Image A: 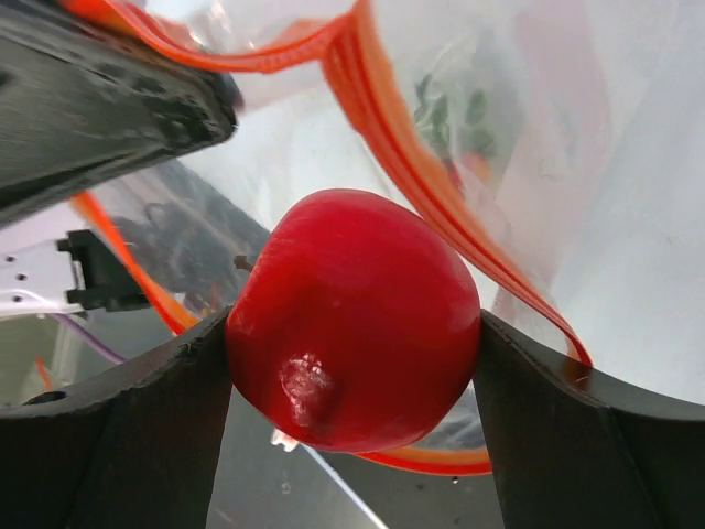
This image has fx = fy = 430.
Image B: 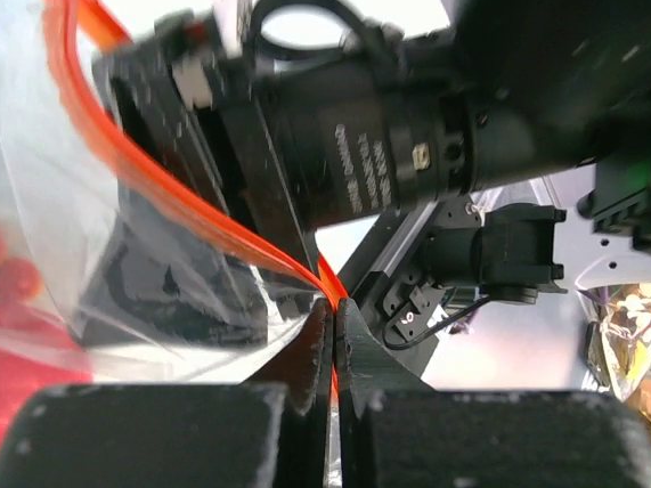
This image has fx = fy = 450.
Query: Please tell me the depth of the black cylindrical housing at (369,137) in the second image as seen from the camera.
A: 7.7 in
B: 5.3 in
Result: B
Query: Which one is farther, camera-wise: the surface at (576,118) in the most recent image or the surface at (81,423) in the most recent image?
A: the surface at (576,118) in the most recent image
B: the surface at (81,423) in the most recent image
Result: A
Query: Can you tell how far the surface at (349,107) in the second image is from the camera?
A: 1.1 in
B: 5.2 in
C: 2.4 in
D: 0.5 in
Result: B
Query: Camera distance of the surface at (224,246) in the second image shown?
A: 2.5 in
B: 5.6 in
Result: B
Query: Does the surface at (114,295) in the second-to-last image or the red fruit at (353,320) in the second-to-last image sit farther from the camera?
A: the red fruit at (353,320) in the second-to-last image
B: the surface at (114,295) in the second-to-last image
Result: B
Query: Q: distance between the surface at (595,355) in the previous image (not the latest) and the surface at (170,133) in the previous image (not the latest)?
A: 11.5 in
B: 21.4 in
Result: A
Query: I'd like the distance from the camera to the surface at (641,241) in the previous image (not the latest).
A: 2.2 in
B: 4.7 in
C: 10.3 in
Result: C
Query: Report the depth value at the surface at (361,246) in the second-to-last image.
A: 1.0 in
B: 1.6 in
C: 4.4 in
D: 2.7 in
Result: C
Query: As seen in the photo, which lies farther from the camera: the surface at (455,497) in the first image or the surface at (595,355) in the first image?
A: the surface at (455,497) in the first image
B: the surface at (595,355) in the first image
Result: A
